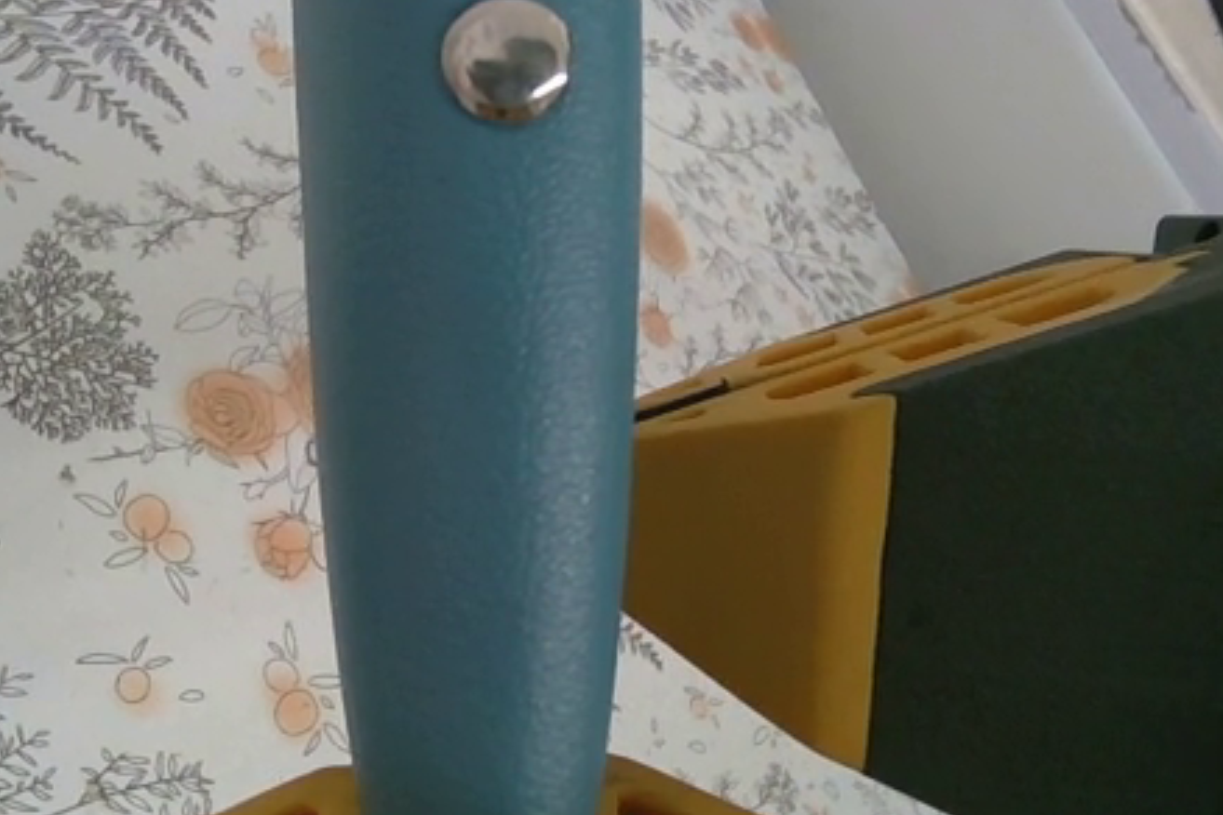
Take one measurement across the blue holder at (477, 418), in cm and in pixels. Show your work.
Physical size ≈ 1.7 cm
Endpoints: (318, 424), (628, 414)
Size in the image = √((628 − 318)² + (424 − 414)²) = 310 px
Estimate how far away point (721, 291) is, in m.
0.509
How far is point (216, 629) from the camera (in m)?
0.271
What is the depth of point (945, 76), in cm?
73.8
